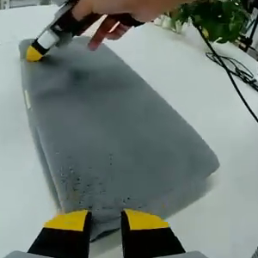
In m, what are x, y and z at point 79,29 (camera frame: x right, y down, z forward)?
(-0.065, -0.135, 0.215)

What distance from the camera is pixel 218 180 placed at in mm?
203

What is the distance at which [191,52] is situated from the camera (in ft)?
1.957

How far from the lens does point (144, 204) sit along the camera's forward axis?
13.4 cm

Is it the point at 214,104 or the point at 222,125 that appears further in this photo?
the point at 214,104

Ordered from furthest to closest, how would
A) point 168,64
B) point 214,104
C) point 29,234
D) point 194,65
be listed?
1. point 194,65
2. point 168,64
3. point 214,104
4. point 29,234

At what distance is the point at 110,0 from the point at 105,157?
0.541ft

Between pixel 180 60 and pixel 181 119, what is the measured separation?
0.325 metres

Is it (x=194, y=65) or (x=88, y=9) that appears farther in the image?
(x=194, y=65)

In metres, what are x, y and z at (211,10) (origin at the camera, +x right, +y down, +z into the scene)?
(0.349, -0.475, 0.569)

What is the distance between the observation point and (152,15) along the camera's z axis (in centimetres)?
18.6

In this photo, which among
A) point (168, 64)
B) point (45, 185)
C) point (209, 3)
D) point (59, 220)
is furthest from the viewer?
point (209, 3)

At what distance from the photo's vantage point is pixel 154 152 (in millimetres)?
172

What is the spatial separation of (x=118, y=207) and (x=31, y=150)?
0.344 ft

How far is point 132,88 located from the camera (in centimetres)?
24.8

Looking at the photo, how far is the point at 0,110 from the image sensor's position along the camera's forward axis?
0.612 ft

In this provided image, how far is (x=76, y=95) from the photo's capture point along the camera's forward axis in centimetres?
21.3

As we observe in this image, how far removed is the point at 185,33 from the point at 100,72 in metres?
0.774

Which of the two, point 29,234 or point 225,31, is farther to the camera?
point 225,31

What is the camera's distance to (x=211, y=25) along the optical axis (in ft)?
1.937

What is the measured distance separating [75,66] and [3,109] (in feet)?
0.416

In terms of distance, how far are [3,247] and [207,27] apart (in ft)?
2.721

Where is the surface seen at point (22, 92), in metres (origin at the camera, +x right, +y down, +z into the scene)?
(-0.147, -0.051, 0.220)
